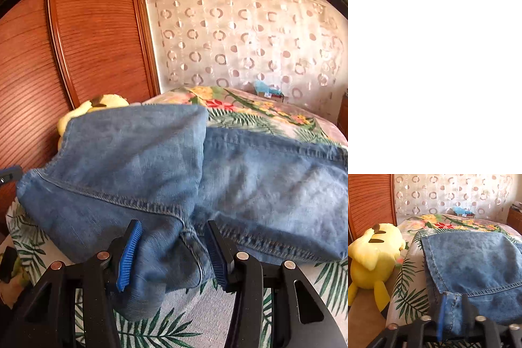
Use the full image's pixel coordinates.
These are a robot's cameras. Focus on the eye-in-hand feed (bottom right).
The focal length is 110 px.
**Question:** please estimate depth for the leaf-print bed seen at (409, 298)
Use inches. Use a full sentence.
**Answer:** Relative to the camera, the leaf-print bed seen at (409, 298) sits at a depth of 7.7 inches.

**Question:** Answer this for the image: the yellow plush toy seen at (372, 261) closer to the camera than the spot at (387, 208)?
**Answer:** Yes.

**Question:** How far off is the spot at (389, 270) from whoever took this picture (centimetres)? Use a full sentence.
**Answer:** The range from the camera to the spot at (389, 270) is 48.5 centimetres.

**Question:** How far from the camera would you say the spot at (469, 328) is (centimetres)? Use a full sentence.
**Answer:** From where the picture was taken, the spot at (469, 328) is about 6.3 centimetres away.

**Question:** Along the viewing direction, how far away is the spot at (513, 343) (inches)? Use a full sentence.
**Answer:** Seen from the camera, the spot at (513, 343) lies at a depth of 1.5 inches.

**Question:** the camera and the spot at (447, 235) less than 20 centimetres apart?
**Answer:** No.

